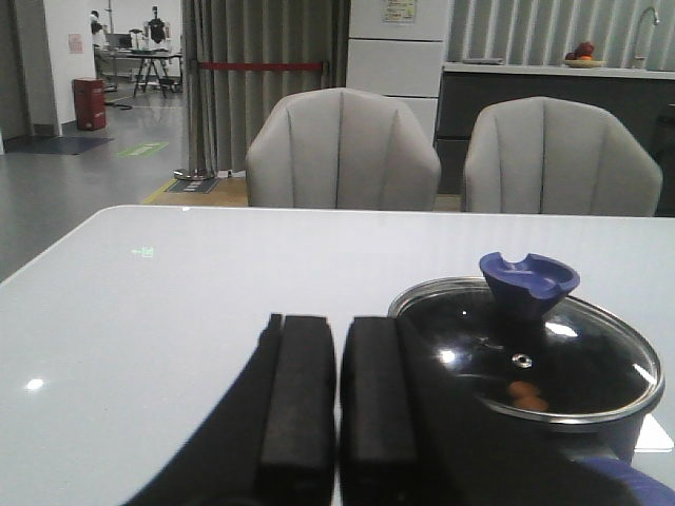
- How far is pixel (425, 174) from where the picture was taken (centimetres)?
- Estimated at 125.8 centimetres.
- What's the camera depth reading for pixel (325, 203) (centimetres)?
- Roughly 135.9 centimetres from the viewpoint.
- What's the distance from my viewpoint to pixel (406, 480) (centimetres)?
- About 7.9 centimetres from the camera.
